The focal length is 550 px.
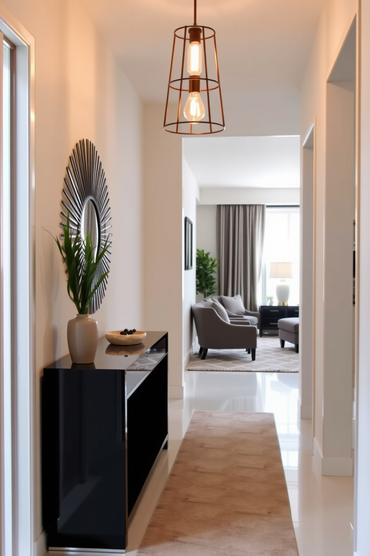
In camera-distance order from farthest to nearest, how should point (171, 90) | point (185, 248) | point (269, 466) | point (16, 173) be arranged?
point (185, 248), point (171, 90), point (269, 466), point (16, 173)

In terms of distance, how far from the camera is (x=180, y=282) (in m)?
5.16

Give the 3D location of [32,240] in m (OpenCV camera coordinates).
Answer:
(-0.62, -0.15, 2.26)

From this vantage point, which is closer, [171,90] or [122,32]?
[122,32]

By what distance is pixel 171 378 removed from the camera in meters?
5.20

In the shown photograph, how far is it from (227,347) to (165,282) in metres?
2.81

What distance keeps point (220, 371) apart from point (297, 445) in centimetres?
291

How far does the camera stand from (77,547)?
7.73 ft

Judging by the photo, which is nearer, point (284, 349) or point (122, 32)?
point (122, 32)

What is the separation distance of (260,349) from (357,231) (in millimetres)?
6597

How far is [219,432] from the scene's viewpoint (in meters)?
4.13

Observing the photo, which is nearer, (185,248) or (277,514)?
(277,514)

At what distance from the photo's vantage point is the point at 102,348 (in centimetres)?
297

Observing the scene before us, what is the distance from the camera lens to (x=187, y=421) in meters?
4.44

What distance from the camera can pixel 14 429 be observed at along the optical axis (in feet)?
7.29

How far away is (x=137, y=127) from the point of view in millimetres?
4788

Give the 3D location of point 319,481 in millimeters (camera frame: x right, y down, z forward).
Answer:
(770, 1162, 3153)

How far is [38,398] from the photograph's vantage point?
90.8 inches

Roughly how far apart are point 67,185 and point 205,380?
393 cm

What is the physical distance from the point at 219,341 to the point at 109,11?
16.9 ft

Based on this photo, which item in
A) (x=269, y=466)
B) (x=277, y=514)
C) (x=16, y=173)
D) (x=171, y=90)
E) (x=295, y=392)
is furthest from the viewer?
(x=295, y=392)

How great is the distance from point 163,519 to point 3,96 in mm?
2003

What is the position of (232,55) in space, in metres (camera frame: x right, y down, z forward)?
(0.33, -1.54, 3.84)
